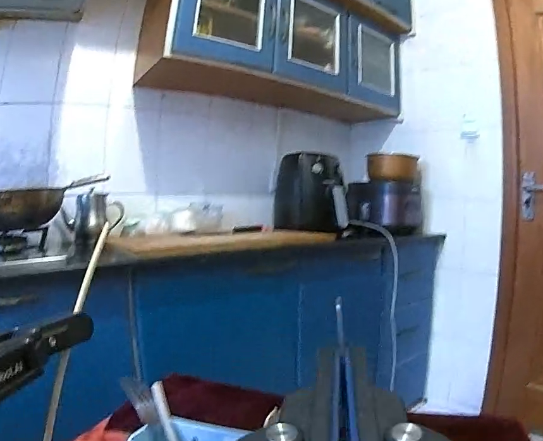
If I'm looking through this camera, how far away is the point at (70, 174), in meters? roughly 1.137 meters
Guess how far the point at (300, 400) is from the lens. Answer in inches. roughly 3.7 inches
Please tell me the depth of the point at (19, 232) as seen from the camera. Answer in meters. roughly 0.872 meters
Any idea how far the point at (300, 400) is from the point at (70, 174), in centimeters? roughly 125.5 centimeters
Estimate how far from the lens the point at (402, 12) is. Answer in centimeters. roughly 153.6 centimeters
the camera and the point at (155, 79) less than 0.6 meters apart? no
